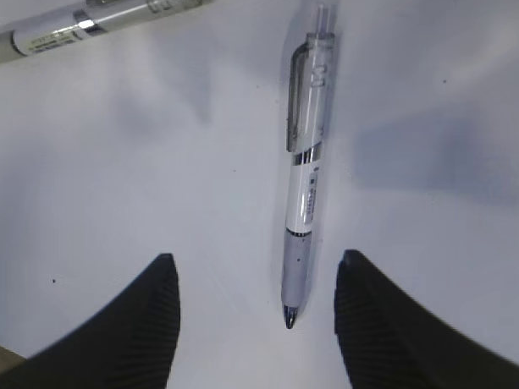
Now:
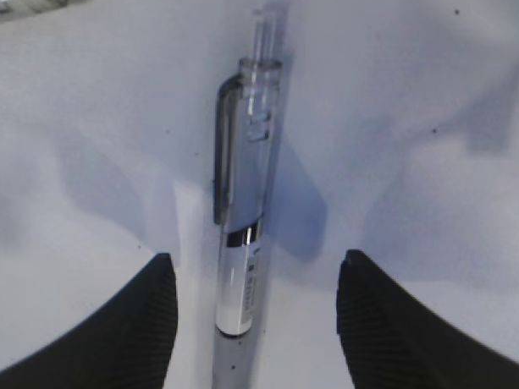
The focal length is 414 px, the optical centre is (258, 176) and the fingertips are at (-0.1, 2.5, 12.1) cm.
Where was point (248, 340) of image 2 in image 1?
[310, 238]
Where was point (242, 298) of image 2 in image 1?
[305, 205]
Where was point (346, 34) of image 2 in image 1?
[379, 12]
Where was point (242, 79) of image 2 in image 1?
[308, 45]
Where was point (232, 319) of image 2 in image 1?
[298, 220]
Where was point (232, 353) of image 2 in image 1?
[298, 248]
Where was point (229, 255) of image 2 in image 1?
[296, 171]
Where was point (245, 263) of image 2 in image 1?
[307, 177]
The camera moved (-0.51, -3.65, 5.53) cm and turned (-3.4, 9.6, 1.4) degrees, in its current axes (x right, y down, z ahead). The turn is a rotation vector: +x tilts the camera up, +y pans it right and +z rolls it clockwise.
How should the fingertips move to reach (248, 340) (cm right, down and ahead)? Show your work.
Same point in image 1: (310, 238)
Lens distortion: small
With the camera's turn undone = (310, 238) rotated by (3.4, -9.6, -1.4) degrees = (241, 212)
Disparity in y = 212 - 340 = -128 px
Pixels from centre = 212 - 176 = 36 px
Depth = (focal length × move down - pixels from centre × move ahead) / disparity = (414 × (-3.65) - 36 × 5.53) / (-128) = (-1511.1 - 199.08) / (-128) = -1710.18 / (-128) = 13.4 cm
Right of the camera = (x - centre x) × depth / focal length = (248 - 258) × 13.4 / 414 = -0.3 cm
Down from the camera = (y - centre y) × depth / focal length = (340 - 176) × 13.4 / 414 = 5.3 cm
Offset = (right, down, depth) - fingertips = (-0.3, 5.3, 13.4) - (-0.1, 2.5, 12.1) = (-0.2, 2.8, 1.3) cm
Between the fingers? no
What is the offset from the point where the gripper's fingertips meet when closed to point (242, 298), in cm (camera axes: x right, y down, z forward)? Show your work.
Same point in image 1: (305, 205)
Lens distortion: small
With the camera's turn undone = (305, 205) rotated by (3.4, -9.6, -1.4) degrees = (236, 180)
Disparity in y = 180 - 298 = -118 px
Pixels from centre = 180 - 176 = 4 px
Depth = (focal length × move down - pixels from centre × move ahead) / disparity = (414 × (-3.65) - 4 × 5.53) / (-118) = (-1511.1 - 22.12) / (-118) = -1533.22 / (-118) = 13.0 cm
Right of the camera = (x - centre x) × depth / focal length = (242 - 258) × 13.0 / 414 = -0.5 cm
Down from the camera = (y - centre y) × depth / focal length = (298 - 176) × 13.0 / 414 = 3.8 cm
Offset = (right, down, depth) - fingertips = (-0.5, 3.8, 13.0) - (-0.1, 2.5, 12.1) = (-0.4, 1.3, 0.9) cm
Between the fingers? maybe
